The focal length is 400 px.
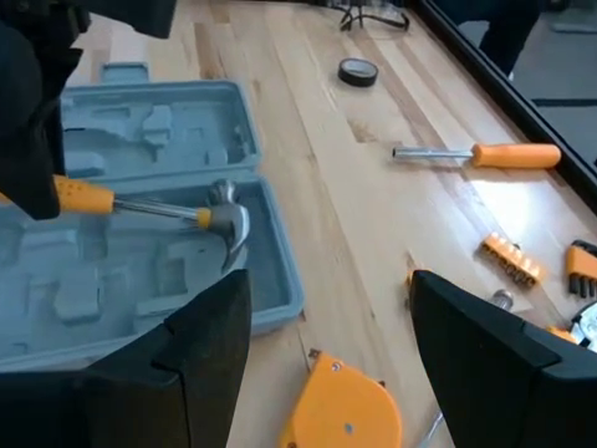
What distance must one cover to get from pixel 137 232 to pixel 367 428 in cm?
18.7

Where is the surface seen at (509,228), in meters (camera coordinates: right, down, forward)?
(0.179, 0.004, 0.340)

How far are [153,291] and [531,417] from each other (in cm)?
22.2

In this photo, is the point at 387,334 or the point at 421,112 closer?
the point at 387,334

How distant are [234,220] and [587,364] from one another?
0.673 feet

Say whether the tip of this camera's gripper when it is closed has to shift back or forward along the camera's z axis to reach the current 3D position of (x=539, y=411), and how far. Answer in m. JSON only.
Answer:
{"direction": "back", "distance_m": 0.050}

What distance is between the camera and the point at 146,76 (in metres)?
0.379

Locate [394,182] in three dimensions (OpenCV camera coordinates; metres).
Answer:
(0.085, -0.037, 0.360)

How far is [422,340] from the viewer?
9.9 cm

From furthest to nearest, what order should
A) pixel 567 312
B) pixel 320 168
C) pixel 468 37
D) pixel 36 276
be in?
pixel 468 37 > pixel 320 168 > pixel 567 312 > pixel 36 276

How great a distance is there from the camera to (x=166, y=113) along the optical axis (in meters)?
0.359

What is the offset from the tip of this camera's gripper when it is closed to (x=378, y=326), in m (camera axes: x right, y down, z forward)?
(0.040, 0.049, 0.158)

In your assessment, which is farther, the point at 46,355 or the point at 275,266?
the point at 275,266

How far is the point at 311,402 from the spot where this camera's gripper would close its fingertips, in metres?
0.127

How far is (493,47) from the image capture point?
4.957 ft

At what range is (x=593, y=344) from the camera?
0.849 ft

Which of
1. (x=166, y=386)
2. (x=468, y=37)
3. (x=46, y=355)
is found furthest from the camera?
(x=468, y=37)

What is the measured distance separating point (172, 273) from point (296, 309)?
8.2 cm

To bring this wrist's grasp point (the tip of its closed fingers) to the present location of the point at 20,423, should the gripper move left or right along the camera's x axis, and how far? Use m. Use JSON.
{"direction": "left", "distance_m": 0.038}

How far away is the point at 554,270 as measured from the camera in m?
0.316

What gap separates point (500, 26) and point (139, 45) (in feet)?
4.736

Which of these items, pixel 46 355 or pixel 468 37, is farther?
pixel 468 37

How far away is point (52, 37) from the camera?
19.7 centimetres

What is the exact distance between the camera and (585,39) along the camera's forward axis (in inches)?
103.60

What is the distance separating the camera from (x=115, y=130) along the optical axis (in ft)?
1.111

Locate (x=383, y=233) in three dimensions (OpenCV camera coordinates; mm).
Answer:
(67, 7, 320)

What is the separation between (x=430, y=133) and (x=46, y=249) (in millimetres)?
352
